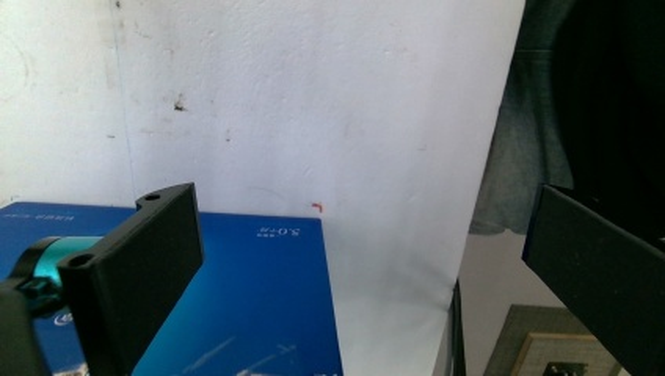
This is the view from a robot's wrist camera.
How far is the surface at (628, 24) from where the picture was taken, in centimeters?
29.4

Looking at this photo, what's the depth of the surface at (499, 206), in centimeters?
40.0

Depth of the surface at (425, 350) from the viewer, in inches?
14.6

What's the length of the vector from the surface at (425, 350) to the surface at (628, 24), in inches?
14.3

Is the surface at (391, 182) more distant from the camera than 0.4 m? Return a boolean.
False

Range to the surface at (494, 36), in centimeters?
26.4

